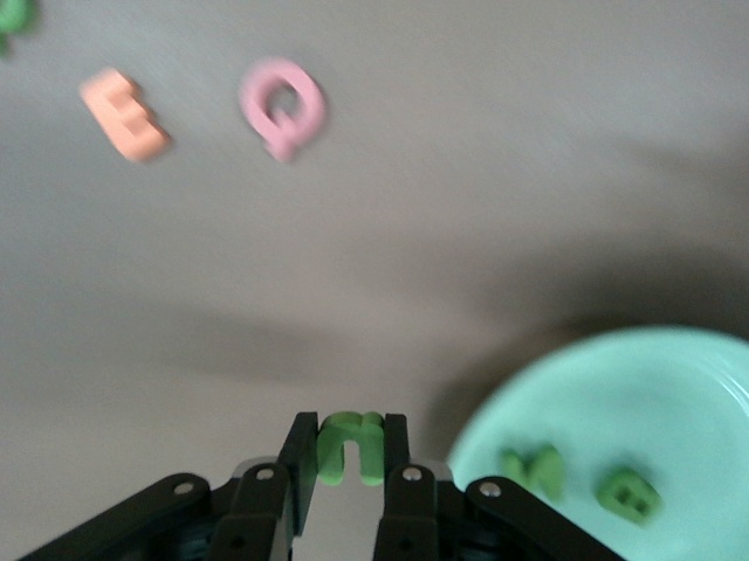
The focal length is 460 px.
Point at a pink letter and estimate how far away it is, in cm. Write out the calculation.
Pixel: (284, 133)
Edge pixels: (255, 68), (308, 139)
Size in the image = sqrt((308 - 255)^2 + (139 - 68)^2) = 89 px
Real size: about 3.6 cm
Distance from the camera = focal length * real size / size in the image = 460 * 3.6 / 89 = 18.6 cm
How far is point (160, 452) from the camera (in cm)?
24.5
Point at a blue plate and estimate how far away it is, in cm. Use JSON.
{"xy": [646, 400], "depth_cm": 23.2}
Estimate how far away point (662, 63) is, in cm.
19.9
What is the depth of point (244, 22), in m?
0.194
